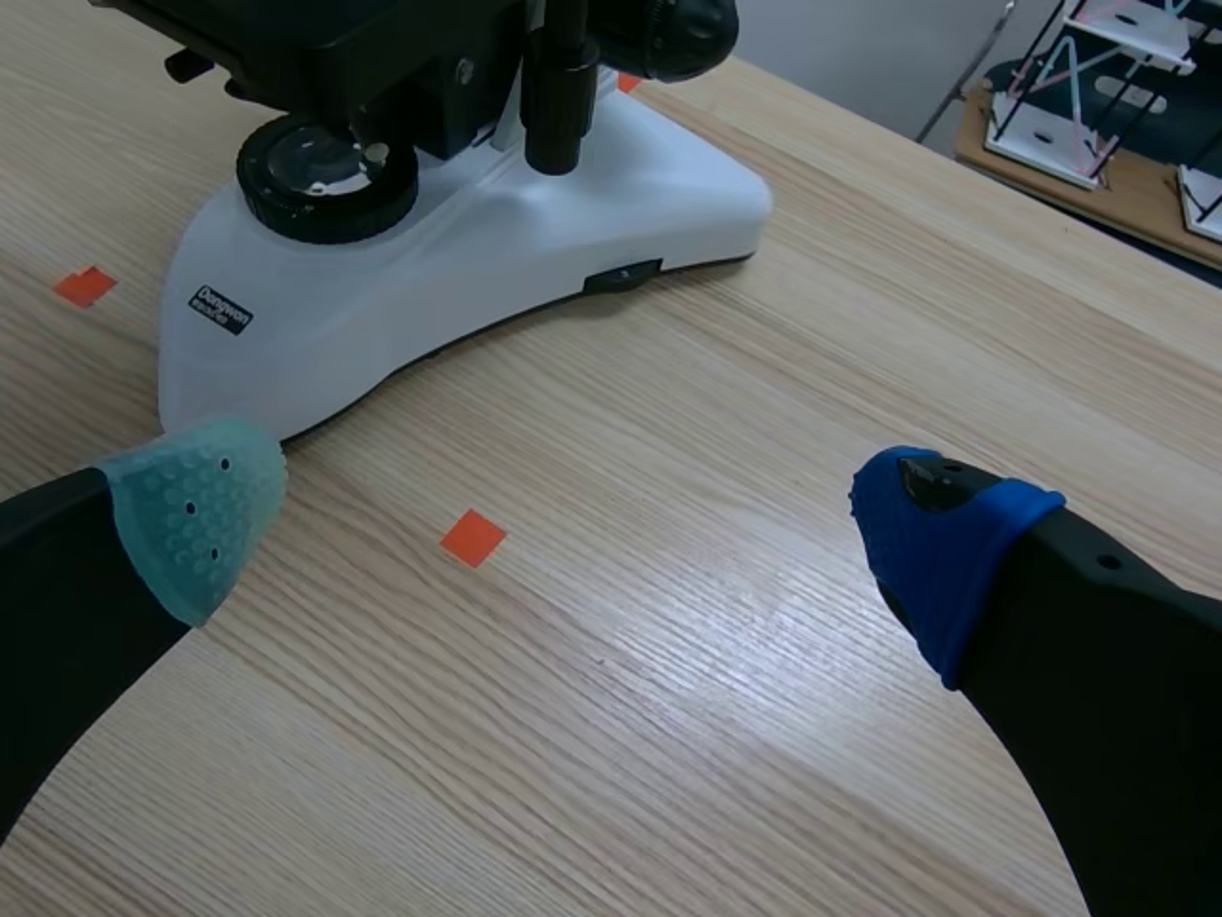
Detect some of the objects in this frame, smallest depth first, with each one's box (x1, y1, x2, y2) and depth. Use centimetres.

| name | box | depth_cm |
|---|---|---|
| white and black microscope | [95, 0, 771, 439] | 29.8 |
| orange tape square | [441, 510, 506, 567] | 30.3 |
| orange tape square | [53, 266, 116, 308] | 33.4 |
| white metal rack | [985, 0, 1212, 189] | 90.6 |

